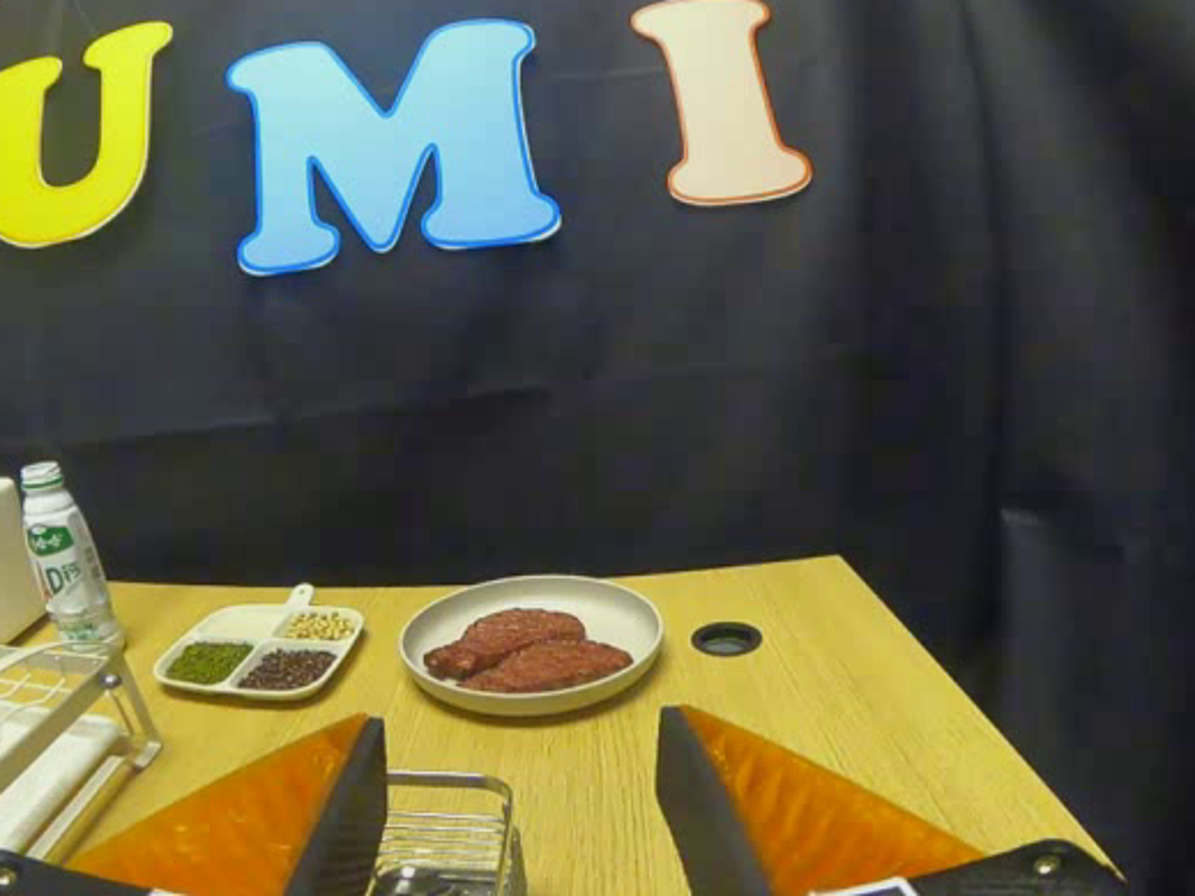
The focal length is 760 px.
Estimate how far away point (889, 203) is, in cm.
73.4
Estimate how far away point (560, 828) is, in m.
0.349
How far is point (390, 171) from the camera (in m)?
0.756
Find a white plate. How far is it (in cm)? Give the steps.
Pixel: (611, 609)
Edges: (401, 646), (659, 646)
Apparent span = 659 - 401 = 258 px
Physical span ≈ 19.7 cm
Distance = focal length · physical span / apparent span = 760 · 19.7 / 258 = 58.0 cm
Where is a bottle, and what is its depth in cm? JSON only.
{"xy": [70, 574], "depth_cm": 54.1}
